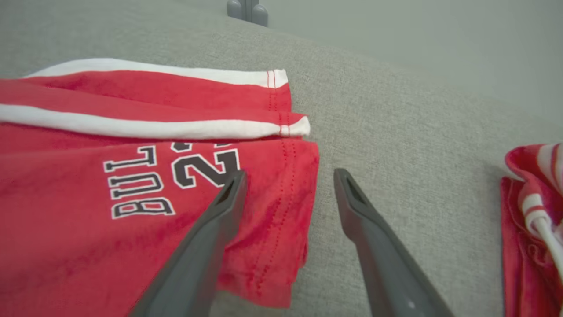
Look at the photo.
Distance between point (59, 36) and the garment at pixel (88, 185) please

19.0 centimeters

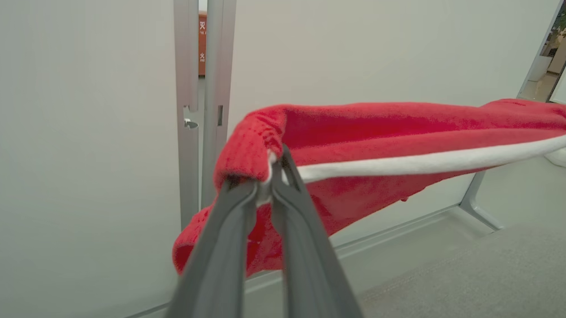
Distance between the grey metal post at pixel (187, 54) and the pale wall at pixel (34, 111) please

19.7 centimeters

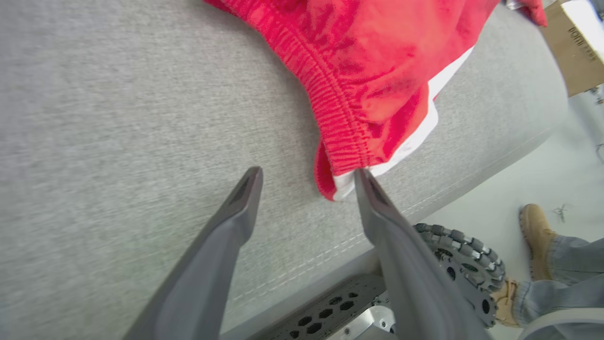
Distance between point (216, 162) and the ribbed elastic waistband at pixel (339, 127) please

6.4 centimeters

